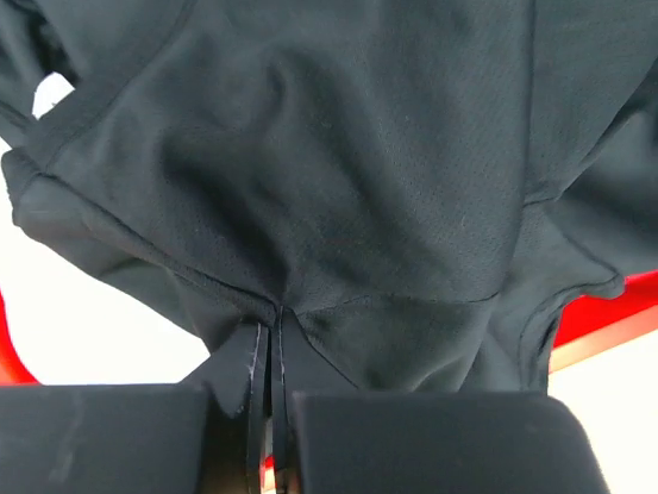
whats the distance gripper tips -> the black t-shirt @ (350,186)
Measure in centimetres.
Around 4.8 centimetres.
